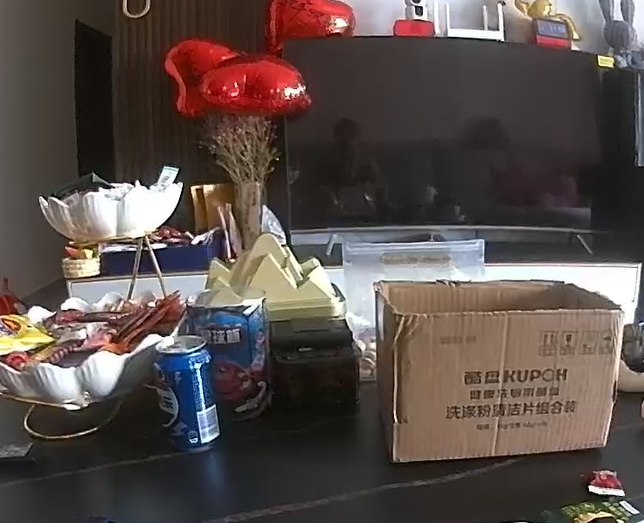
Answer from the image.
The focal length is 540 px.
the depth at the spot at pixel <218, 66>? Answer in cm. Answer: 162 cm
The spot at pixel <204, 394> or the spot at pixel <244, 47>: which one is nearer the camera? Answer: the spot at pixel <204, 394>
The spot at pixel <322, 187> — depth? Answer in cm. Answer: 191 cm
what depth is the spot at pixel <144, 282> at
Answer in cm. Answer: 167 cm
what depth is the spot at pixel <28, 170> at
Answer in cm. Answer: 309 cm
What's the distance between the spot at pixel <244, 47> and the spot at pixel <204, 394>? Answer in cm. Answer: 166 cm
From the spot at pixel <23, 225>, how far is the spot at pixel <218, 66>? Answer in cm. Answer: 210 cm
